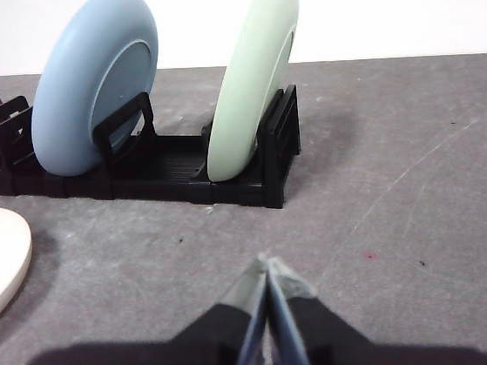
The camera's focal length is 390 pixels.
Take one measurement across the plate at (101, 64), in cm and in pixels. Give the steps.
Actual size ≈ 18.1 cm
Opposite edges: (36, 157), (147, 5)
Apparent size = √((147 − 36)² + (157 − 5)²) = 188 px
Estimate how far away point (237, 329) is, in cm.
8.4
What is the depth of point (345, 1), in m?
0.688
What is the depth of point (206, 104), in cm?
62.4
